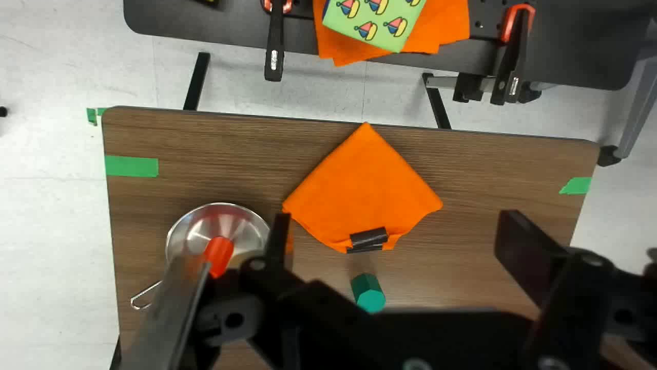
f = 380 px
Question: Find out if the black clip located at (368, 237) is farther than 60 centimetres from the camera
(Y/N)
Answer: N

Question: Please compute the straight-line distance between the green cylinder located at (368, 293) and the black clip located at (368, 237). [cm] Number only.
Answer: 7.8

Question: how far is the brown table located at (488, 170) from the silver pan located at (219, 222) in real life
[cm] Number only.
Answer: 34.9

Question: Estimate how far from the lens the red sauce bottle located at (219, 252) is. [cm] Number only.
Answer: 45.3

Question: What's the depth of the brown table located at (488, 170) in this frame in cm? Number only.
Answer: 48.3

Question: Tell me the distance from the camera to the silver pan located at (219, 222). [cm] Number only.
Answer: 47.4

